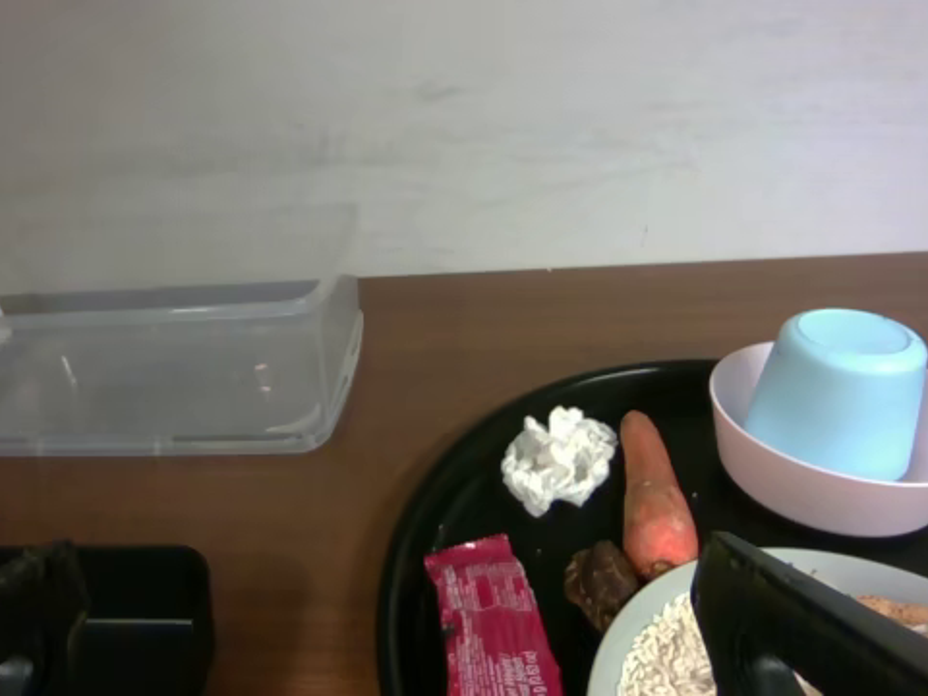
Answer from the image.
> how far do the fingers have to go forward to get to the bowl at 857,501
In the gripper's forward direction, the gap from the tips to the bowl at 857,501 measures 15.0 cm.
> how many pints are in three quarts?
three quarts is six pints.
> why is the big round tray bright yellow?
the big round tray is actually black, not yellow.
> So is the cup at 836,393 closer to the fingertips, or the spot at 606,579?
Comparing distances from the fingertips to the cup at 836,393 and to the spot at 606,579, the shorter one belongs to the spot at 606,579.
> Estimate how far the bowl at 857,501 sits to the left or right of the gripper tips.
I need to move sideways to line up with the bowl at 857,501, and the move is 20.8 cm right.
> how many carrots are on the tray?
just one
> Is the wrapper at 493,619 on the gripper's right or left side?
To bring the tool in line with the wrapper at 493,619, nudge it right.
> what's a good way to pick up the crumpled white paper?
pinch it gently from above
